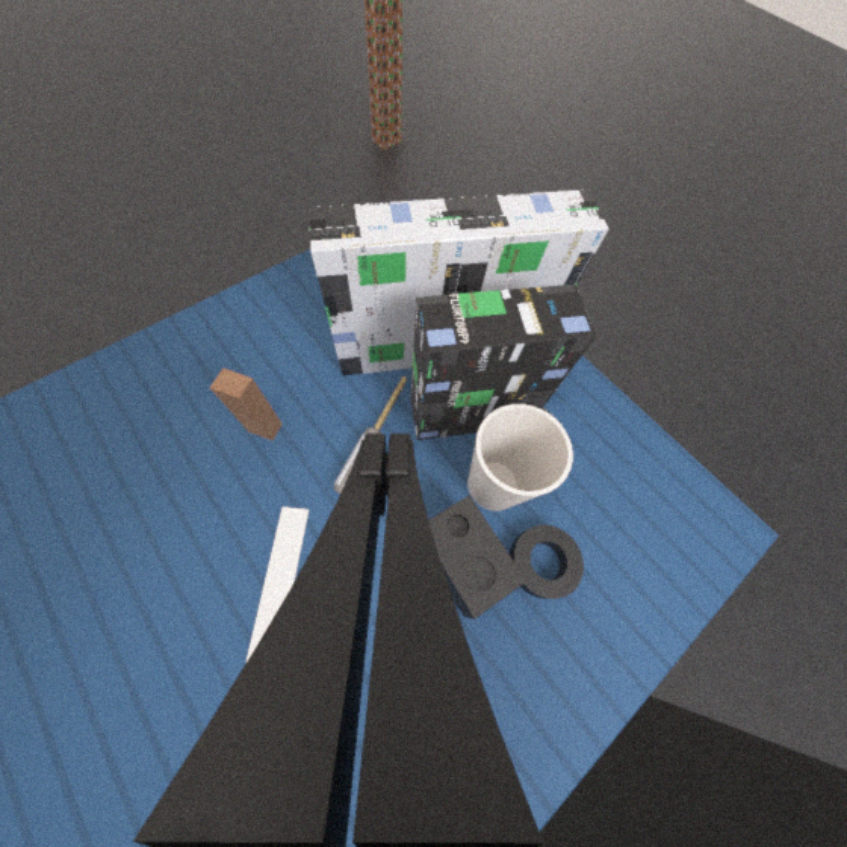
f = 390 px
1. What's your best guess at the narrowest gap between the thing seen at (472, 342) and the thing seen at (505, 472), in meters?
0.02
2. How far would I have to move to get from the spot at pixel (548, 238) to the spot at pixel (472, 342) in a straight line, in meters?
0.11
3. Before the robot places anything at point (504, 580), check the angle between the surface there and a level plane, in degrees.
1
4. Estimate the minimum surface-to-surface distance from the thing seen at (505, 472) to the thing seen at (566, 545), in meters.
0.02
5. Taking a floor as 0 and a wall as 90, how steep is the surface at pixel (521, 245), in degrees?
90
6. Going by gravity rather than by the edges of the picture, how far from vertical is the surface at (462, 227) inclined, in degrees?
90
